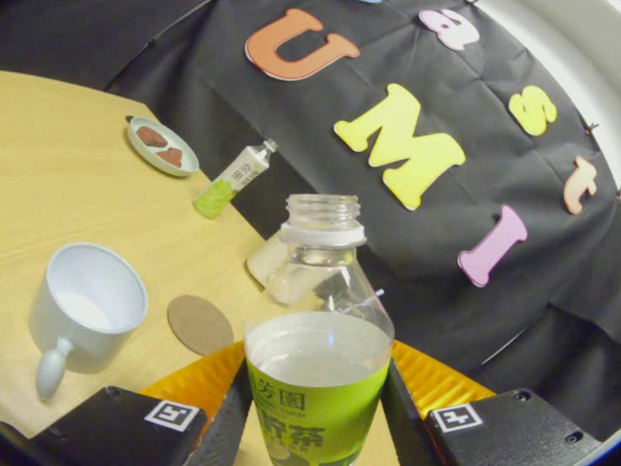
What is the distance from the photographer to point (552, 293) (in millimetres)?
738

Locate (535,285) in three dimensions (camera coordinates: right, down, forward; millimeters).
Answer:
(809, 221, 754)

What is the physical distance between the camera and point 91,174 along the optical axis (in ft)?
1.118

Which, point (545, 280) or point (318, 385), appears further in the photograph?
point (545, 280)

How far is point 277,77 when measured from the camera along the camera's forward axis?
696 mm

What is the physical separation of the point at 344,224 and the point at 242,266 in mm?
475

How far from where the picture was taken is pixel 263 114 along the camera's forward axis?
2.353 feet

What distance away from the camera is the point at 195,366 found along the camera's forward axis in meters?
0.105

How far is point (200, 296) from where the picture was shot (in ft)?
1.251

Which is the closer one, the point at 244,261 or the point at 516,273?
the point at 244,261

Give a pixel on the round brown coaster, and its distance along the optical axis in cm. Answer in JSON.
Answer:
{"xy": [199, 324], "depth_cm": 32.4}

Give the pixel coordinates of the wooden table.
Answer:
(9, 172)

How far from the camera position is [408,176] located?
29.75 inches

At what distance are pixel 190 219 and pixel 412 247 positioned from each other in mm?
594

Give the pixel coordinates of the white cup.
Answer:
[88, 315]

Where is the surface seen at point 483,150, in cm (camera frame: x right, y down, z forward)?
(56.0, -30.9, 74.7)

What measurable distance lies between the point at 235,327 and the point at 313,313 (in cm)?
32.8

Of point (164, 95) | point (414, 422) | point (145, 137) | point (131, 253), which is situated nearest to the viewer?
point (414, 422)

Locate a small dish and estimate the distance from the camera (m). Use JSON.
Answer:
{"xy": [162, 146], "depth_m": 0.606}

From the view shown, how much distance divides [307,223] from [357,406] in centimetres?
8.9

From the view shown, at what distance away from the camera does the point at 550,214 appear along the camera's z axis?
0.746 meters

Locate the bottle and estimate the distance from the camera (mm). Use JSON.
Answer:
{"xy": [319, 364], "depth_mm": 91}
